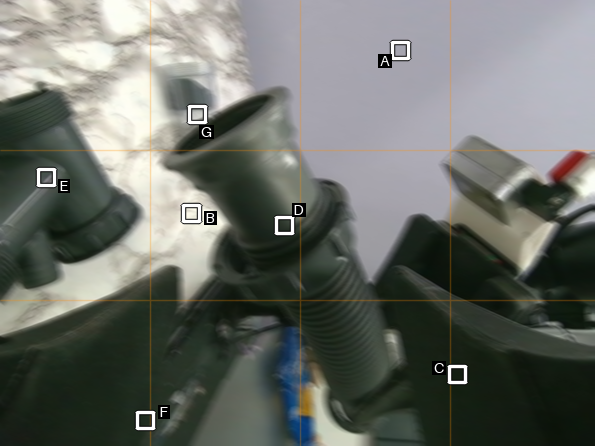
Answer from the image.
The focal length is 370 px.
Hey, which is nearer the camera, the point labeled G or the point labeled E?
The point labeled E
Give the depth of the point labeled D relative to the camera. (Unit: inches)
~5.7 in
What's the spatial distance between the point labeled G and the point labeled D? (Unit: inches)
~14.6 in
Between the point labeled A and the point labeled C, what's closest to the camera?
The point labeled C
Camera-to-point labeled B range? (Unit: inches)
~19.2 in
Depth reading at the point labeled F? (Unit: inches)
~4.5 in
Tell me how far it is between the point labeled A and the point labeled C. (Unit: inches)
~29.6 in
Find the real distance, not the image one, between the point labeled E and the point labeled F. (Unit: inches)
~6.8 in
